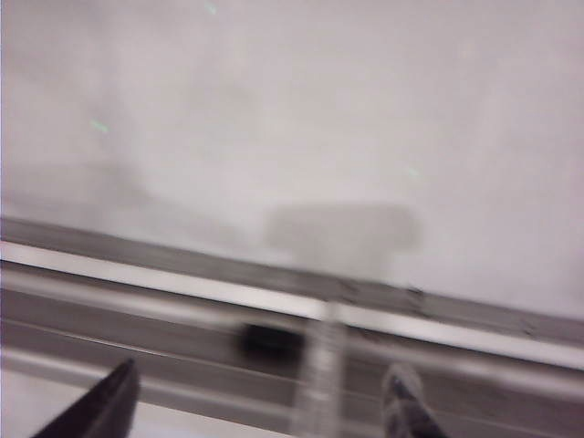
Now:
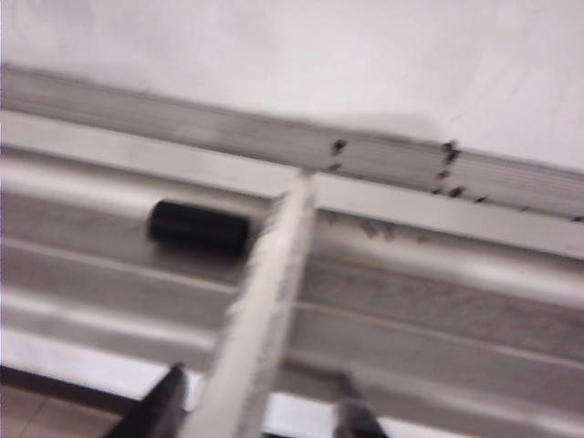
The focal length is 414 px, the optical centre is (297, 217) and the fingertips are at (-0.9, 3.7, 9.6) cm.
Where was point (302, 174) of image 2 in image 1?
[327, 302]
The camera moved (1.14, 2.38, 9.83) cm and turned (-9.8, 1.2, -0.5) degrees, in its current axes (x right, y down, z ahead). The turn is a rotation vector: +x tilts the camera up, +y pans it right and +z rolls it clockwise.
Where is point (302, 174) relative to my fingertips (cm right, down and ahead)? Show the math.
Same point in image 1: (327, 302)
Lens distortion: small
Corrected for the turn = (327, 302) rotated by (9.8, -1.2, 0.5) degrees = (317, 230)
Parallax in y = 230 - 174 = 56 px
Pixels from centre = 230 - 217 = 13 px
Depth = (focal length · move down - pixels from centre · move ahead) / parallax = (414 · 2.38 - 13 · 9.83) / 56 = (985.32 - 127.79) / 56 = 857.53 / 56 = 15.3 cm
Right of the camera = (x - centre x) · depth / focal length = (302 - 297) · 15.3 / 414 = 0.2 cm
Down from the camera = (y - centre y) · depth / focal length = (174 - 217) · 15.3 / 414 = -1.6 cm
From the fingertips = (right, down, depth) - fingertips = (0.2, -1.6, 15.3) - (-0.9, 3.7, 9.6) = (1.1, -5.3, 5.7) cm
Would the fingertips close on that exact spot? no
